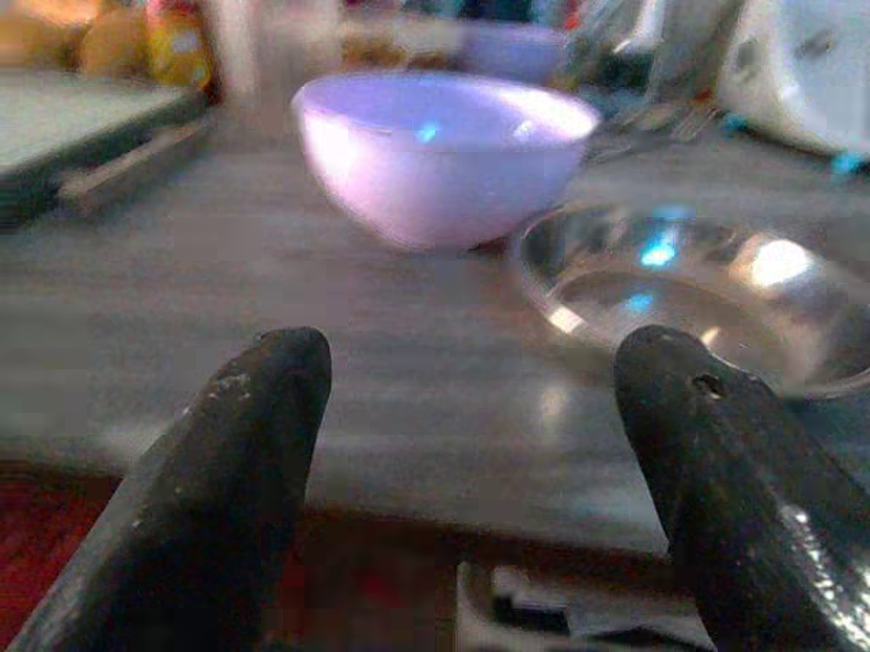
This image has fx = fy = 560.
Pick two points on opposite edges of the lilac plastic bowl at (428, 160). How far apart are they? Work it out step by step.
Actual size ≈ 12.1 cm
Edge pixels: (307, 160), (579, 160)
Size in the image = 579 - 307 = 272 px
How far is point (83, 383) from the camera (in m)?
0.173
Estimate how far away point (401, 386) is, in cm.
18.3
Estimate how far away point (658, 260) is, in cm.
25.2
